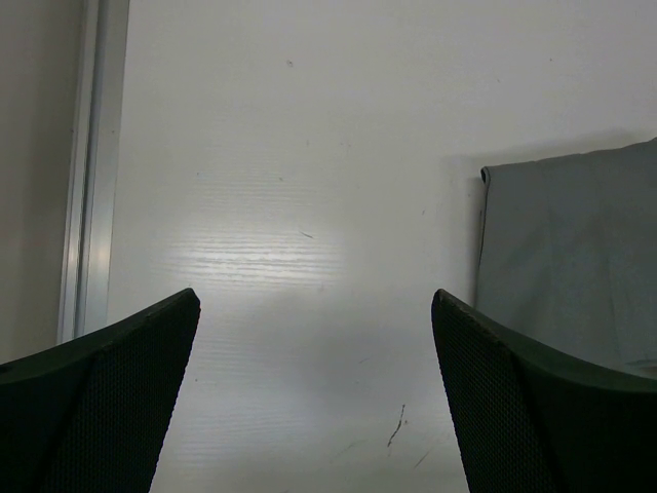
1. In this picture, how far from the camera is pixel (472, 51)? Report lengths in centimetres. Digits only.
41.4
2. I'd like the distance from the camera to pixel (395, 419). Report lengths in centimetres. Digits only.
37.1
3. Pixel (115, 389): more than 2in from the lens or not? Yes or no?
Yes.
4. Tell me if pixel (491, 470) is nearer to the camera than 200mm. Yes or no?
Yes.
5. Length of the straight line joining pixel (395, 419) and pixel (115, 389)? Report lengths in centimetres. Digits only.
32.6
